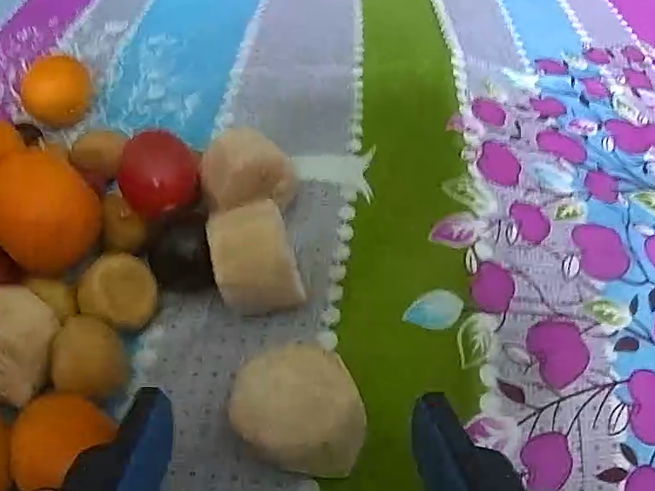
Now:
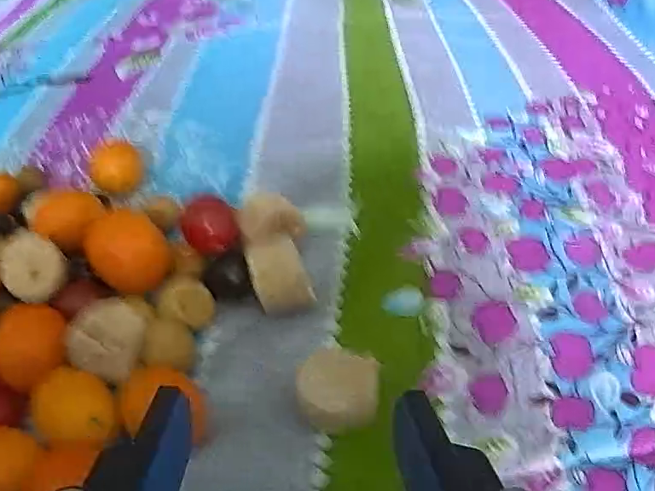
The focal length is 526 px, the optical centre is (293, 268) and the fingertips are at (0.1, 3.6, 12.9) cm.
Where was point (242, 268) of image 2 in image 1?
[201, 239]
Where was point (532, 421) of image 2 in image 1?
out of view
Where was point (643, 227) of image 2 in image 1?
out of view
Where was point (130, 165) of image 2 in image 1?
[70, 87]
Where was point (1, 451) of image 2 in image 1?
out of view
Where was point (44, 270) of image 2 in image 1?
out of view
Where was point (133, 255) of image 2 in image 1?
[39, 217]
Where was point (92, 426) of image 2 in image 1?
out of view
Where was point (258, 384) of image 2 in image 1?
[213, 415]
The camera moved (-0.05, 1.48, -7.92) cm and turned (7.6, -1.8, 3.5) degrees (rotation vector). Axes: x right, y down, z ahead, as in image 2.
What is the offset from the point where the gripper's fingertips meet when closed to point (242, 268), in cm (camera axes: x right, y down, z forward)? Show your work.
Match in image 1: (201, 239)
Lens distortion: small
Without the rotation = (201, 239) rotated by (-7.6, 1.8, -3.5) degrees = (218, 314)
Parallax in y = 314 − 268 = 46 px
Pixels from centre = 314 − 268 = 46 px
Depth = (focal length × move down − pixels from centre × move ahead) / parallax = (526 × 1.48 − 46 × (-7.92)) / 46 = (778.48 − (-364.32)) / 46 = 1142.8 / 46 = 24.8 cm
Right of the camera = (x − centre x) × depth / focal length = (242 − 293) × 24.8 / 526 = -2.4 cm
Down from the camera = (y − centre y) × depth / focal length = (268 − 268) × 24.8 / 526 = 0.0 cm
From the fingertips = (right, down, depth) − fingertips = (-2.4, 0.0, 24.8) − (0.1, 3.6, 12.9) = (-2.5, -3.6, 11.9) cm
Between the fingers? no
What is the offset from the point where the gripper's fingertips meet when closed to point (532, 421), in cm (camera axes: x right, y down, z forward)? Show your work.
Match in image 1: out of view, so can't triangulate
Depth by eye ≈ 18.3 cm
Right of the camera ≈ 9.3 cm
Down from the camera ≈ 6.0 cm
From the fingertips = (right, down, depth) − fingertips = (9.3, 6.0, 18.3) − (0.1, 3.6, 12.9) = (9.2, 2.4, 5.4) cm
Between the fingers? no
